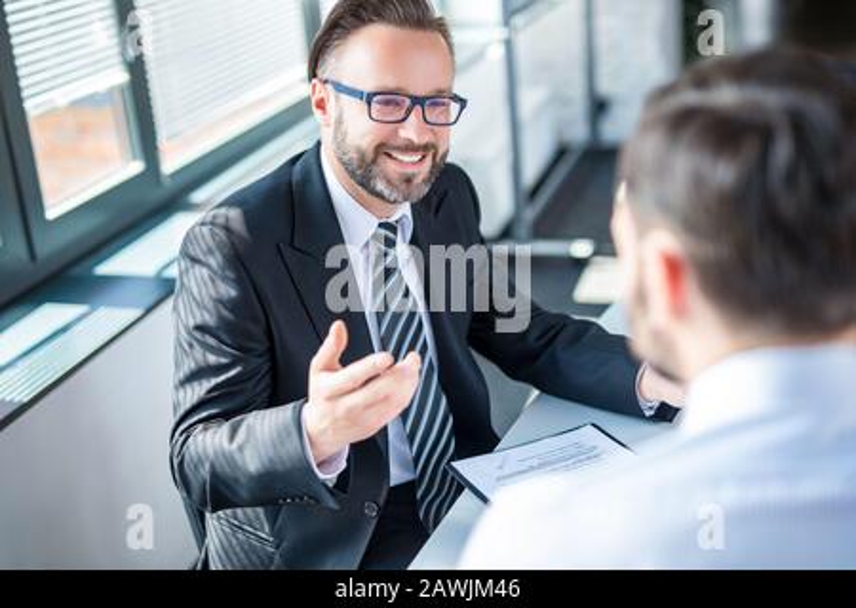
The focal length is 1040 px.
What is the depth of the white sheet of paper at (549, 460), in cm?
129.3
